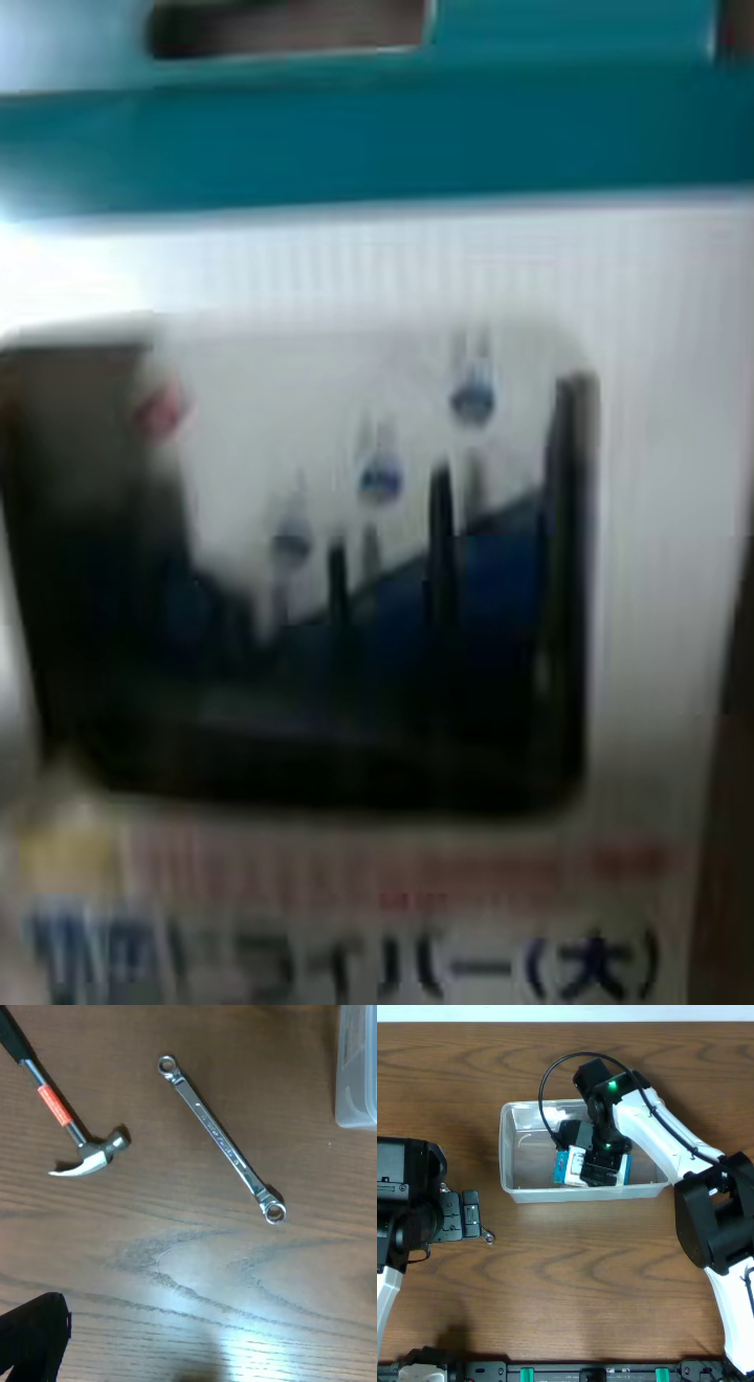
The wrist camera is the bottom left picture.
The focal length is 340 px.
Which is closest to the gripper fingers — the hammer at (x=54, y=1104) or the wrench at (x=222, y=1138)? closer: the wrench
